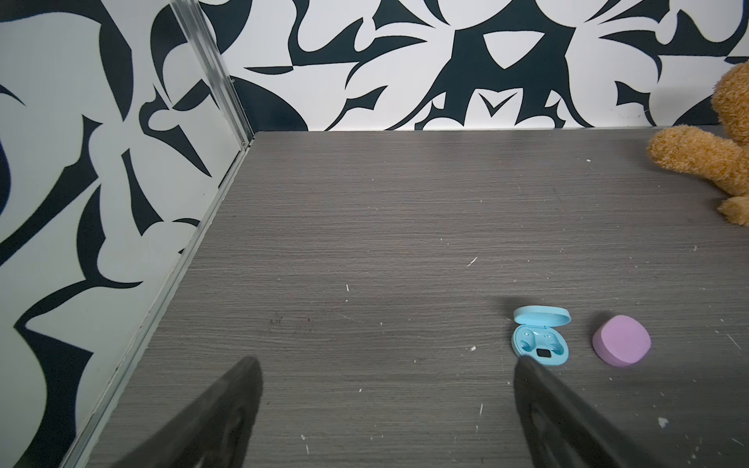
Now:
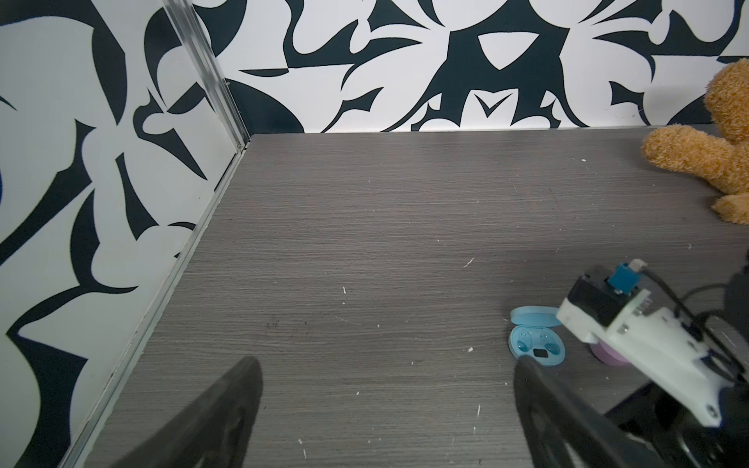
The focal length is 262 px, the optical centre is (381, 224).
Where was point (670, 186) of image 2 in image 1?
[676, 187]
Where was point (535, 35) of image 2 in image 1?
[540, 34]
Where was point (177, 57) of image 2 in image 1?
[182, 54]
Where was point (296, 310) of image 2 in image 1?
[299, 307]
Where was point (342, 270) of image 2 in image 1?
[345, 268]
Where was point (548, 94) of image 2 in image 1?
[553, 93]
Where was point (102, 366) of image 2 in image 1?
[107, 360]
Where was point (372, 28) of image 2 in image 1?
[377, 26]
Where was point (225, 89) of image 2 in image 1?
[230, 86]
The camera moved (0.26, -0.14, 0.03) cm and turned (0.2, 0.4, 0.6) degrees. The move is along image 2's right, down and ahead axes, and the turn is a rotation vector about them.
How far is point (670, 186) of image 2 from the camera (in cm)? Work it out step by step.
Same point in image 1: (676, 187)
Lens distortion: small
With the camera's turn undone = (676, 187) rotated by (-0.2, -0.4, -0.6) degrees = (671, 185)
Parallax in x = 671 - 670 = 1 px, too small to triangulate
Estimated depth ~ 48.2 cm
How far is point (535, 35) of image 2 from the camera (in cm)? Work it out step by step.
Same point in image 1: (540, 34)
Lens distortion: small, but non-square pixels can throw off triangulation
Estimated depth ~ 51.5 cm
